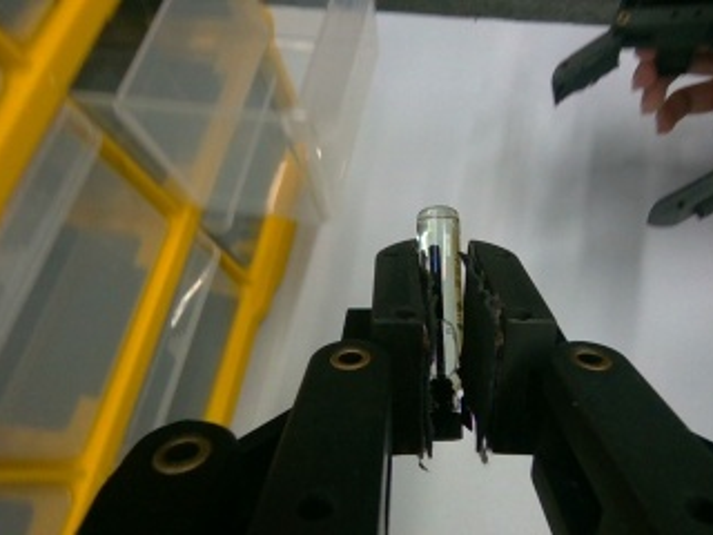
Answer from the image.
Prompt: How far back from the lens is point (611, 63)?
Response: 24.7cm

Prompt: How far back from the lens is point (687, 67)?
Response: 24.9cm

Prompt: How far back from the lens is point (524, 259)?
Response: 33.1cm

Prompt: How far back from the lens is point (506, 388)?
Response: 7.5cm

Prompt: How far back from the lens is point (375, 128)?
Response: 39.6cm

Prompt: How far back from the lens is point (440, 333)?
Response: 8.8cm

